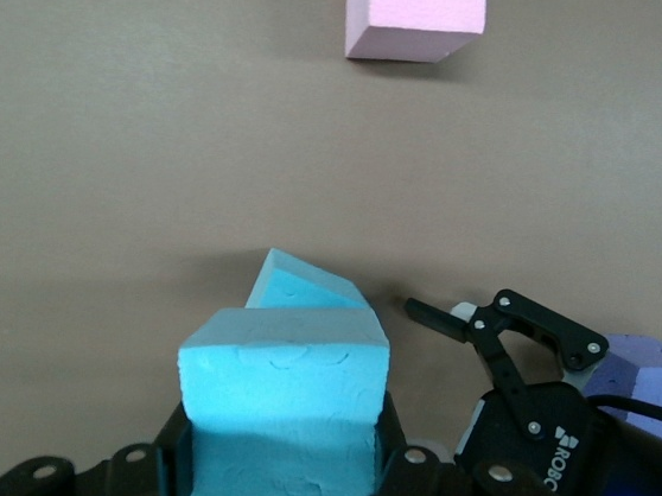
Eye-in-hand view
Length of the straight line joining the sky-blue foam cube near x=285, y=407 and point x=460, y=476? Answer in a sentence.
=> The 3D distance between the sky-blue foam cube near x=285, y=407 and point x=460, y=476 comes to 5.7 cm.
What depth does the camera see point x=418, y=160 at? Answer in a sentence.
=> Point x=418, y=160 has a depth from the camera of 30.2 cm.
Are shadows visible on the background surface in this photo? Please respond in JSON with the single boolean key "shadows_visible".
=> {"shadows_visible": true}
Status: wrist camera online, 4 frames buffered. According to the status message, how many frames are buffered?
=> 4 frames
is point x=55, y=317 closer than 45 cm to the camera
=> Yes
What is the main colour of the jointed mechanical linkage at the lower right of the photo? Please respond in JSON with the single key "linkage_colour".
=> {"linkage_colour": "black"}
What's the camera's distance to the sky-blue foam cube near x=285, y=407? Answer in a sentence.
=> The range from the camera to the sky-blue foam cube near x=285, y=407 is 14.8 cm.
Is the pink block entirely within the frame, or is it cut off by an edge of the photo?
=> Cut off by the top edge
